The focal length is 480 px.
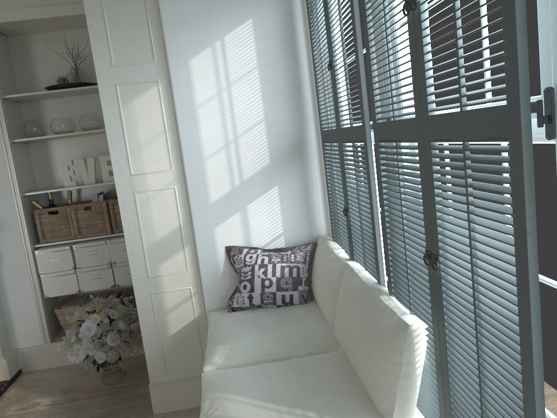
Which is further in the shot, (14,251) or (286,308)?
(14,251)

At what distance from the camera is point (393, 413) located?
1.49 m

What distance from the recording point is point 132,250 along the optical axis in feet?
9.25

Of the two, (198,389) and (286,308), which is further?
(198,389)

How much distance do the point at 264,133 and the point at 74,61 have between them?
6.50ft

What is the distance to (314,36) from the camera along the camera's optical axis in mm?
2437

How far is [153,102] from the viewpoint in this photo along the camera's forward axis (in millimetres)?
2724

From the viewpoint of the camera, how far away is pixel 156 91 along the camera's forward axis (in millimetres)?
2717

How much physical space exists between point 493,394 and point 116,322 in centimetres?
273

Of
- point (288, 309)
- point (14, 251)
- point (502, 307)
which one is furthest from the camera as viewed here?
point (14, 251)

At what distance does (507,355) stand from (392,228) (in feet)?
2.23

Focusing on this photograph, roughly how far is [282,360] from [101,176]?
2.60 m

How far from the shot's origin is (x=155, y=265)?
9.34ft

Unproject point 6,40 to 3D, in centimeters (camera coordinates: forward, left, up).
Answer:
(383, 216, 134)

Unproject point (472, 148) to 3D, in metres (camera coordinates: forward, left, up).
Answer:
(1.03, -0.41, 0.13)

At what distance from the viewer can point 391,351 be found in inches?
59.1

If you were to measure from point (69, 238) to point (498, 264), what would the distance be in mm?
3491

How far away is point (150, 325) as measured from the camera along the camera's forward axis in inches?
114

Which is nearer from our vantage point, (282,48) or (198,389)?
(282,48)

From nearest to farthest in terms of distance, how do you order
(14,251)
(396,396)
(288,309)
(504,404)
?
(504,404), (396,396), (288,309), (14,251)

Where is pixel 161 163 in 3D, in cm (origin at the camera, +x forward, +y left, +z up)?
(277, 67, 26)

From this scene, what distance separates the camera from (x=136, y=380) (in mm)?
3427

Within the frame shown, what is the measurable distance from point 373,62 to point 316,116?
118cm
